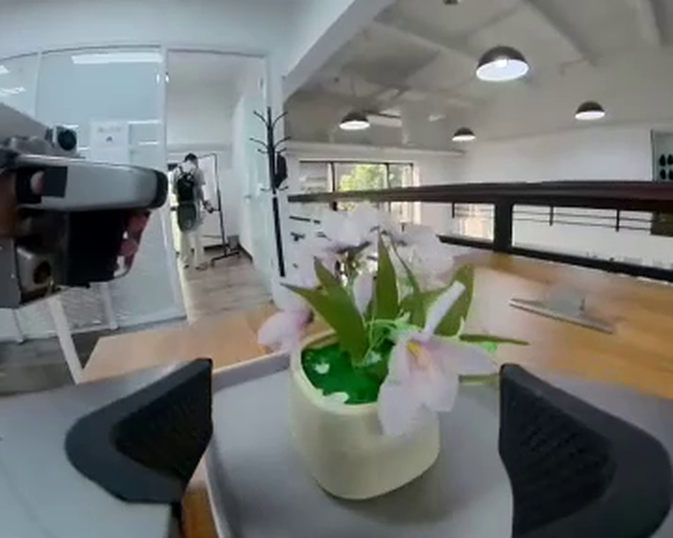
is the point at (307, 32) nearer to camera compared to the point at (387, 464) No.
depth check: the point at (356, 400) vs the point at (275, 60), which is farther The point at (275, 60).
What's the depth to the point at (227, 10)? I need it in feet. 6.2 feet.
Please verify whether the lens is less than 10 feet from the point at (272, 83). Yes.
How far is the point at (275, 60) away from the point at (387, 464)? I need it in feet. 9.8 feet.
